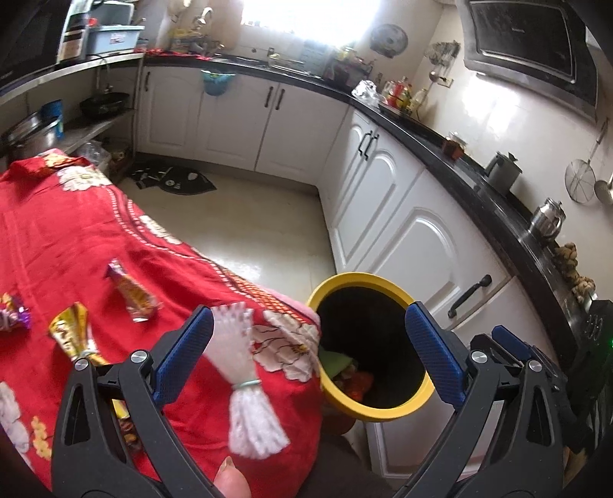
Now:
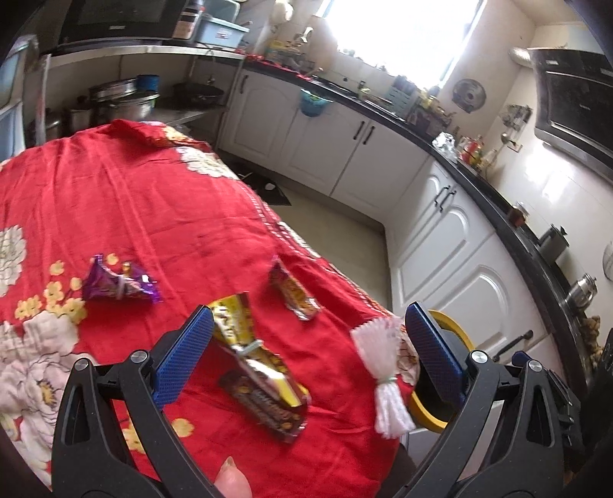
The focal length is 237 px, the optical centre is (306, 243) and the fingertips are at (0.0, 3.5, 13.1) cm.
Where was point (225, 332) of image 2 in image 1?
[64, 345]
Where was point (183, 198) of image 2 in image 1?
[51, 222]
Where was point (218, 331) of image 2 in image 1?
[60, 345]
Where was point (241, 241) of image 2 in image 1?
[92, 249]
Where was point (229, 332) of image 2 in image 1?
[67, 345]
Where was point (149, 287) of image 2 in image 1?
[24, 315]
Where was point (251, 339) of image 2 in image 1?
[86, 349]
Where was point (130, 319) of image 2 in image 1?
[17, 346]
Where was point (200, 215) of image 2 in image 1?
[61, 234]
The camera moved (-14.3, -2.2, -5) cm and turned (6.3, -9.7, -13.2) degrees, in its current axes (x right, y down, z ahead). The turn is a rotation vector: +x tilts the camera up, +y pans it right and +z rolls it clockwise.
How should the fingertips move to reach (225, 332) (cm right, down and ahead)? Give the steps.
Same point in image 1: (64, 345)
Lens distortion: too large to triangulate
Depth ≈ 18.6 cm
Right of the camera ≈ -7.0 cm
Down from the camera ≈ 7.7 cm
Offset = (right, down, depth) - fingertips = (-7.0, 7.7, 18.6) - (0.0, 3.5, 13.1) = (-7.0, 4.2, 5.5) cm
Between the fingers? no
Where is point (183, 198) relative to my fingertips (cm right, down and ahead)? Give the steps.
Same point in image 1: (51, 222)
Lens distortion: too large to triangulate
Depth ≈ 30.1 cm
Right of the camera ≈ -17.6 cm
Down from the camera ≈ -6.5 cm
Offset = (right, down, depth) - fingertips = (-17.6, -6.5, 30.1) - (0.0, 3.5, 13.1) = (-17.6, -10.0, 17.0) cm
Between the fingers? no
